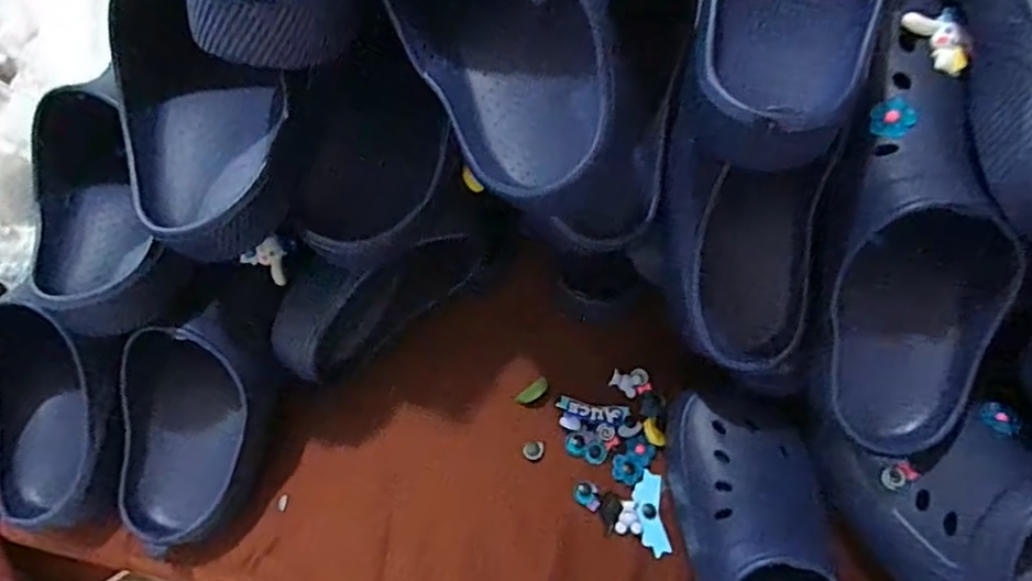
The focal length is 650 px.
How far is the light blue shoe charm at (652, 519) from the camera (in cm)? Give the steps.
Edge pixels: (645, 469), (658, 558)
Physical size ≈ 7.0 cm
Size in pixels = √((658 - 645)² + (558 - 469)²) = 90 px
Depth = focal length × physical size / size in pixels = 650 × 7.0 / 90 = 50.6 cm
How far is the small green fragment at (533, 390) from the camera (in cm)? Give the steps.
Edge pixels: (518, 403), (547, 380)
Physical size ≈ 3.1 cm
Size in pixels = √((547 - 518)² + (403 - 380)²) = 37 px
Depth = focal length × physical size / size in pixels = 650 × 3.1 / 37 = 54.5 cm
